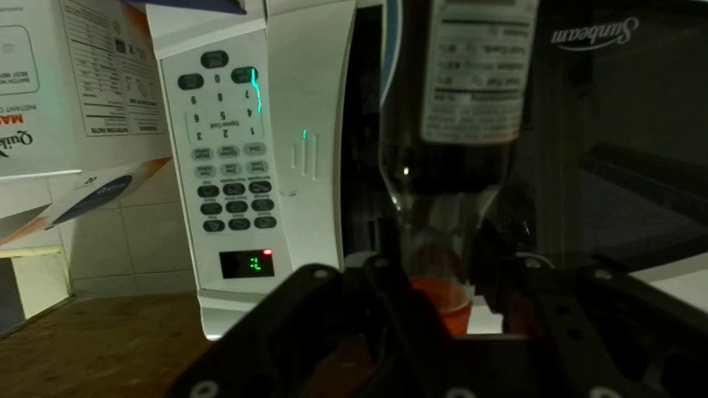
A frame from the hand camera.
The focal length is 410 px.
Question: Quick one: how much further out is the spot at (629, 24) than the spot at (249, 357)?
(a) 143 mm (b) 74 mm (c) 279 mm
Answer: a

Question: Straight-line distance, the spot at (43, 281) to the spot at (188, 213)?
(a) 562 mm (b) 391 mm
Answer: a

Question: How far back is the spot at (138, 349) relative to the spot at (188, 213), as seen by the camera?
(a) 181 mm (b) 125 mm
Answer: a

